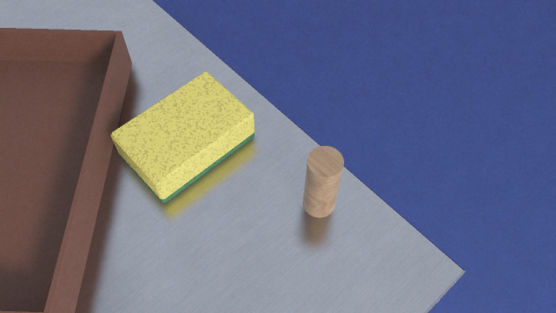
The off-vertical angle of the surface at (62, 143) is 90 deg.
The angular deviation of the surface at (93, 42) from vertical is 0 deg.
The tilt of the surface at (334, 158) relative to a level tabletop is 0 deg.
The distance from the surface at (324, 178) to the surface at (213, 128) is 13 cm.
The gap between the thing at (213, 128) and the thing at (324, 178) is 8 cm.
